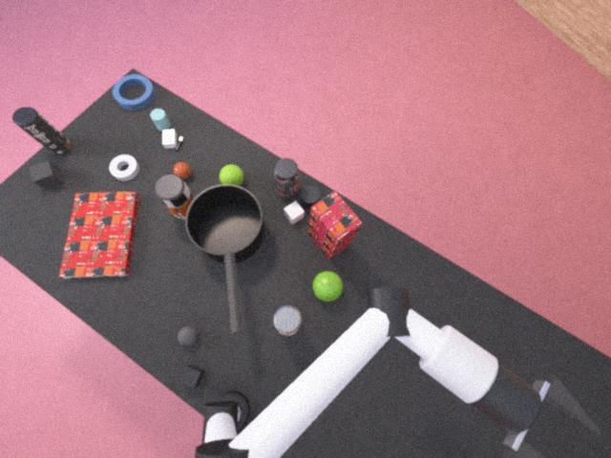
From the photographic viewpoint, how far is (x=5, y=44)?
1.914 m

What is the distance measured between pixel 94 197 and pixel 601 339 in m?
2.108

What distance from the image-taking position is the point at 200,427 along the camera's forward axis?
1.296 m

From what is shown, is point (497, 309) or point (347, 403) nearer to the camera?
point (347, 403)

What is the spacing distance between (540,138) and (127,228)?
2.157 meters

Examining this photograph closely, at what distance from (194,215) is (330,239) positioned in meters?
0.329

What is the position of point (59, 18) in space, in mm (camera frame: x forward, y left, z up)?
(2002, 1539, 1318)

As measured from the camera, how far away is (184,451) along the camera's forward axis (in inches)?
49.85

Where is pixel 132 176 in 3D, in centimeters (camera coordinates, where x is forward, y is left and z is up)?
(83.6, 45.3, 13.9)

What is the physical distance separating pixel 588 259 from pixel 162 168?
6.525ft

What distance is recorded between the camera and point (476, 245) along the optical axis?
1.613 metres

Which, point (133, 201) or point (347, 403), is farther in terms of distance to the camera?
point (133, 201)

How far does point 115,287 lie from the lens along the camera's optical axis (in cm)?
74.8

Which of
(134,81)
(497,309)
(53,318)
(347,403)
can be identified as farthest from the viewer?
(53,318)

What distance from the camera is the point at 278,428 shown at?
13.28 inches

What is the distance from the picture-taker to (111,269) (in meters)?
0.741

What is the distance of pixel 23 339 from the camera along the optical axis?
137.7 centimetres

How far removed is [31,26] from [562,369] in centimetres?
303.3

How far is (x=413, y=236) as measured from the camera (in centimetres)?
161.5

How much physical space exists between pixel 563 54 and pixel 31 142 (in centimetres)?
323.8

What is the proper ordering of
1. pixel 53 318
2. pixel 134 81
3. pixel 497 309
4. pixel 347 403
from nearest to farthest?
pixel 347 403
pixel 497 309
pixel 134 81
pixel 53 318

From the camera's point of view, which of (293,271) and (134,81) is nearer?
(293,271)

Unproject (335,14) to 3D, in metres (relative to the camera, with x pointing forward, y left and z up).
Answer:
(2.118, -0.199, 1.420)
